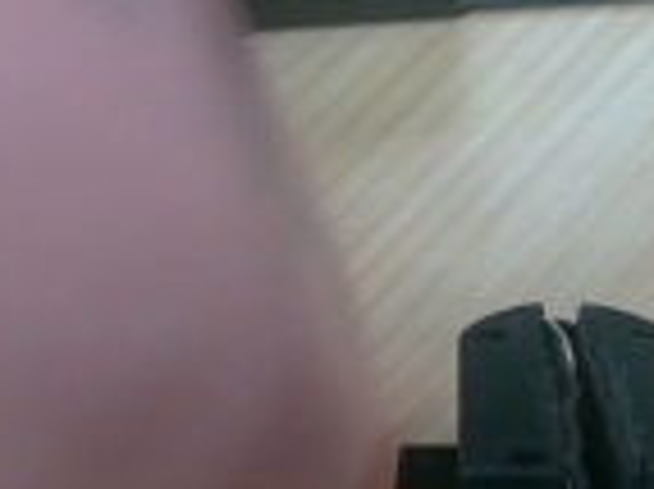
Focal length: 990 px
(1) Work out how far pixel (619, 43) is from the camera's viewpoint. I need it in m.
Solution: 0.16 m
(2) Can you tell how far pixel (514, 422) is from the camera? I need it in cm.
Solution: 8 cm
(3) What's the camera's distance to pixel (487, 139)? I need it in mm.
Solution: 158 mm
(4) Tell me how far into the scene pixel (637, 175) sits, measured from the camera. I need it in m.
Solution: 0.15 m
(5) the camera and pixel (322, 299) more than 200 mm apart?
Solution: No
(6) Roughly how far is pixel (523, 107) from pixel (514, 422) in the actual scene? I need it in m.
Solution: 0.09 m
